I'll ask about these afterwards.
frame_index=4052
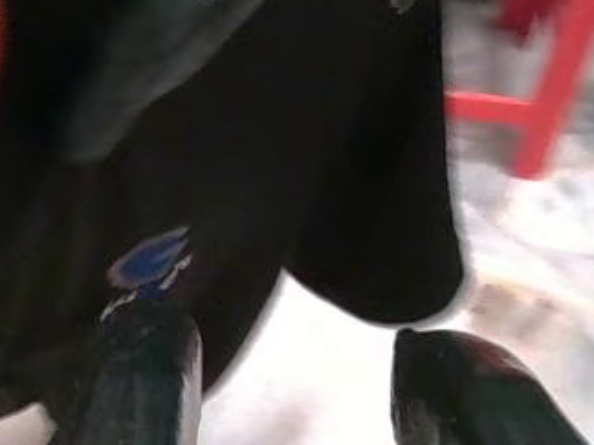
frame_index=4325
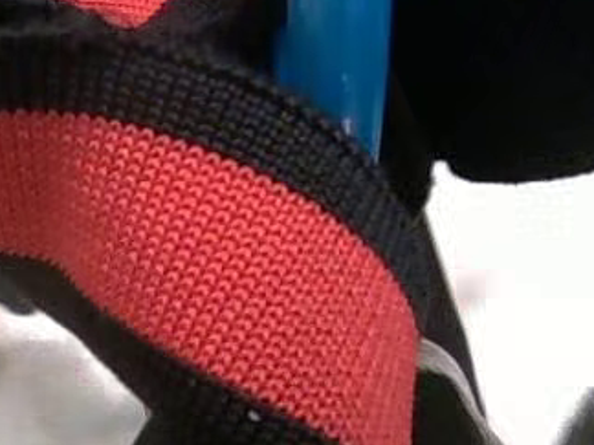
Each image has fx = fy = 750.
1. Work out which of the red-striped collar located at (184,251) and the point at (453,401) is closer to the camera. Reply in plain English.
The nearer one is the red-striped collar located at (184,251).
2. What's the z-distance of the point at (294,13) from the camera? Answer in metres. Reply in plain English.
Maybe 0.069 meters.
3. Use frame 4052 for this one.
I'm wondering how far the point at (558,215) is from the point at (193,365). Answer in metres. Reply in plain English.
Around 1.075 meters.
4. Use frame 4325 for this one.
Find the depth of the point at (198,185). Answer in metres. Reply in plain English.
Its depth is about 0.052 meters.
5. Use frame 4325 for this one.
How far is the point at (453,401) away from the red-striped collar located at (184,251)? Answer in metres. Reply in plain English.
roughly 0.035 meters
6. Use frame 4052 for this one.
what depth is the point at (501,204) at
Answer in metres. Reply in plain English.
That's 1.089 meters.
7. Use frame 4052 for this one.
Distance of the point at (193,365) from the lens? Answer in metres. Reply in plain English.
Its depth is about 0.080 meters.
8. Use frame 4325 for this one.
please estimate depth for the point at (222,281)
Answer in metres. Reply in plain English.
0.052 meters or so.
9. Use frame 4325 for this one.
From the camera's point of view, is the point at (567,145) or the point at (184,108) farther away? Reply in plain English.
I'd go with the point at (567,145).
